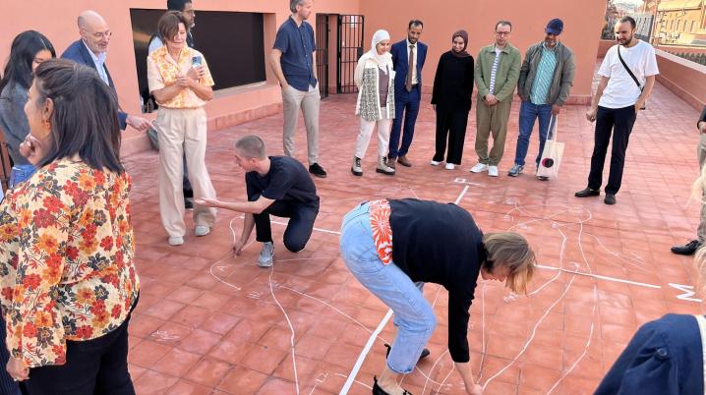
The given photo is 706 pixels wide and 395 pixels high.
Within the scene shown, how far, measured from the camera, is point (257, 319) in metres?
2.97

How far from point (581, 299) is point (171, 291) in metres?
2.70

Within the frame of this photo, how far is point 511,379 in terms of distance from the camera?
2514 millimetres

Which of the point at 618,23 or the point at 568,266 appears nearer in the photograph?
the point at 568,266

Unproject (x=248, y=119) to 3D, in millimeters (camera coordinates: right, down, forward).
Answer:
(-1883, -1406, 8977)

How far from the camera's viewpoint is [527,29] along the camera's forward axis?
11.3 m

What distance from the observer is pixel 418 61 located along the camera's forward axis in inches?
233

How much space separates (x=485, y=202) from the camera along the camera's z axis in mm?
5066

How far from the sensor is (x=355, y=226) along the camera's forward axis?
2.20 metres

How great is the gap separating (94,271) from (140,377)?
1217 millimetres

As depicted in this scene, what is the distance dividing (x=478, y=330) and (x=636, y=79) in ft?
10.6

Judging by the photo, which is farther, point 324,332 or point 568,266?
point 568,266

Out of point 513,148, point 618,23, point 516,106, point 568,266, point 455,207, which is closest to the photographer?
point 455,207

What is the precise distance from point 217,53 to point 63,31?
9.93ft

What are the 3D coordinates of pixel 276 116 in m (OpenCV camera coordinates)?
(-1.47, -1.57, 9.63)

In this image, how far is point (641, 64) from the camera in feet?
15.3

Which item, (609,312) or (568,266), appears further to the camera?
(568,266)

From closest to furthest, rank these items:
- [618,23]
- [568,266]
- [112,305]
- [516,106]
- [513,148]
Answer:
1. [112,305]
2. [568,266]
3. [618,23]
4. [513,148]
5. [516,106]

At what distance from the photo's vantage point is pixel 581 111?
10.8m

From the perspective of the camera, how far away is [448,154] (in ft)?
20.6

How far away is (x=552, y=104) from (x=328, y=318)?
3981mm

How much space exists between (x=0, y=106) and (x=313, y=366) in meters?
2.11

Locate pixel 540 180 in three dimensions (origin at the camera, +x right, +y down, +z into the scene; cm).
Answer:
(220, -20, 587)
